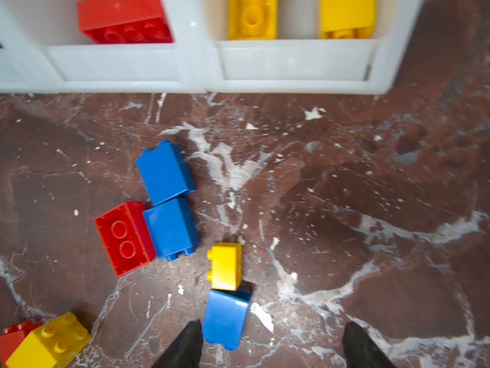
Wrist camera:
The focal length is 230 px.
Which way would a fan aimed from the yellow brick near (54,342) at the blue lego near (168,182) push the air, right or left as seen by the camera?
Right.
Horizontally speaking, is the small blue brick near (168,218) between the yellow brick near (54,342) and the left edge of the image?
No.
Laying a cloth over one half of the frame, right or left, which half leaves the blue lego near (168,182) uncovered?
Right.
